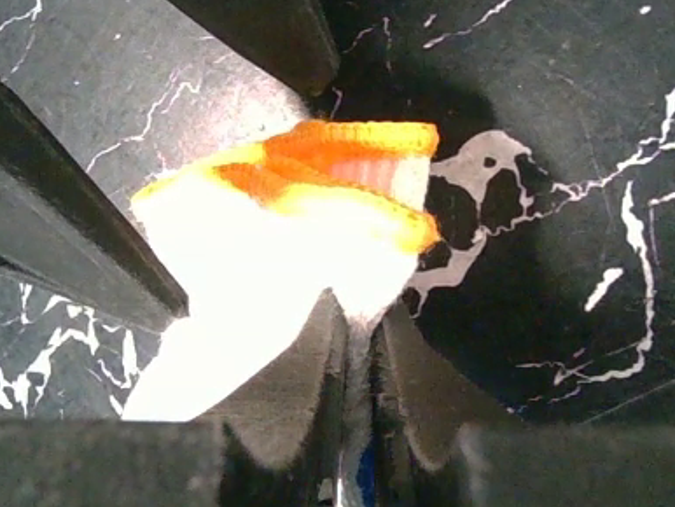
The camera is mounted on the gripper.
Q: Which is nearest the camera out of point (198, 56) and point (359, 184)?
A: Point (359, 184).
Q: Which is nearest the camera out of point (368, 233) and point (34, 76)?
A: Point (368, 233).
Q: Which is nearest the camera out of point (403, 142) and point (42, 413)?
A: Point (403, 142).
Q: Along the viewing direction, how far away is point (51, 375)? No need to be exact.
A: Approx. 22 cm.
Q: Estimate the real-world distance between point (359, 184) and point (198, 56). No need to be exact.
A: Approx. 7 cm.
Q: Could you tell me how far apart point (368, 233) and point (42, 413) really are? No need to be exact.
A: Approx. 15 cm.
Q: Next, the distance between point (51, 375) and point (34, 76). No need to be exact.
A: Approx. 9 cm.
